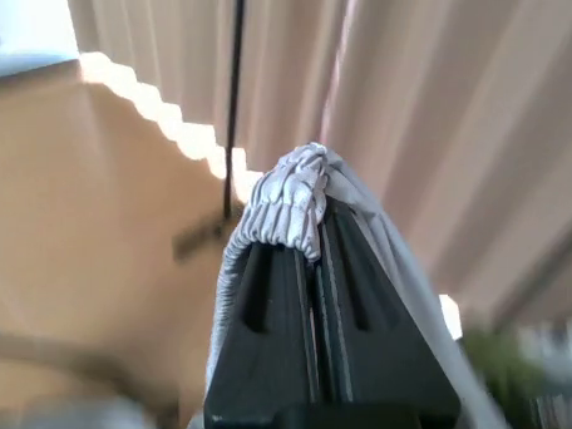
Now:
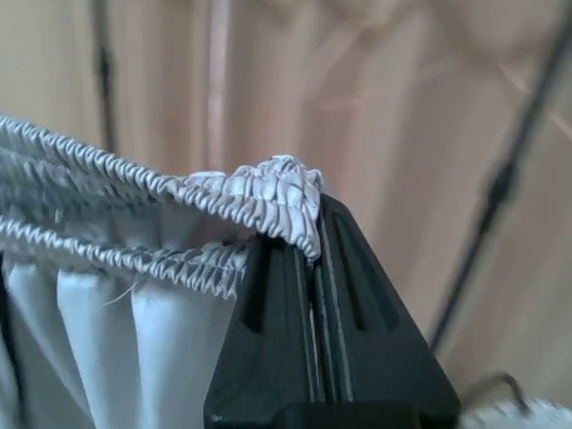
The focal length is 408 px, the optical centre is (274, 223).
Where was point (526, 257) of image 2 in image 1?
out of view
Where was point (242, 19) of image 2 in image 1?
out of view
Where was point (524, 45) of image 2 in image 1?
out of view
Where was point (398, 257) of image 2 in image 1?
[534, 164]
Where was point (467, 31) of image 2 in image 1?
out of view
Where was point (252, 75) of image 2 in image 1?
out of view
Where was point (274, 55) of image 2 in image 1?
out of view
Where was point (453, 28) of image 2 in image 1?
out of view
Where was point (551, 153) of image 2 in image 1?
out of view
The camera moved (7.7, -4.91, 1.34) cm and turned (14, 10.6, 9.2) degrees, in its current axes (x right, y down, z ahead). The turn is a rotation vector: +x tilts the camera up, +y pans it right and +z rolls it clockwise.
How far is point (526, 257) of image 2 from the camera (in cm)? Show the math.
Match in image 1: out of view, so can't triangulate
Estimated depth ~ 68.6 cm
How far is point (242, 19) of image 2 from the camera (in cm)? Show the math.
Match in image 1: out of view, so can't triangulate
Estimated depth ~ 69.4 cm
